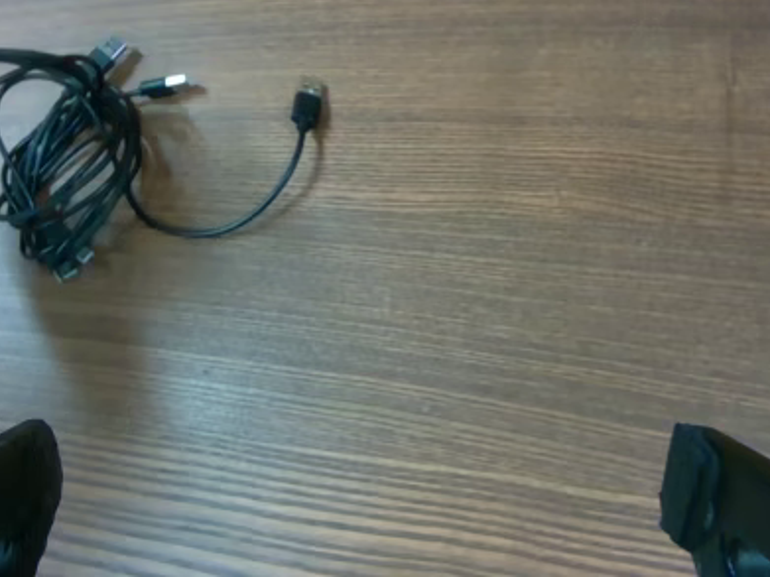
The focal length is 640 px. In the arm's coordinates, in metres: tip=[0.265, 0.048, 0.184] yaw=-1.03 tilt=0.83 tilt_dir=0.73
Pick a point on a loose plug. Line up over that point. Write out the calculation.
Loose plug: pixel (310, 105)
Going straight down, the gripper lands at: (467, 469)
Gap right in the image: about -0.075 m
Gap up in the image: about 0.185 m
Image right, in the arm's axes = (cos(yaw), sin(yaw)) = (cos(-1.03), sin(-1.03)) = (0.515, -0.857)
Image up, in the arm's axes = (-sin(yaw), cos(yaw)) = (0.857, 0.515)
Move = gap right * image right + gap up * image up = -0.075 * (0.515, -0.857) + 0.185 * (0.857, 0.515) = (0.120, 0.160) m
New position = tip + move = (0.265, 0.048) + (0.120, 0.160) = (0.385, 0.208) m
Distance to move = sqrt(0.120^2 + 0.160^2) = 0.200 m
Lined up to begin with (within 0.02 m)? 0.200 >= 0.02, so no
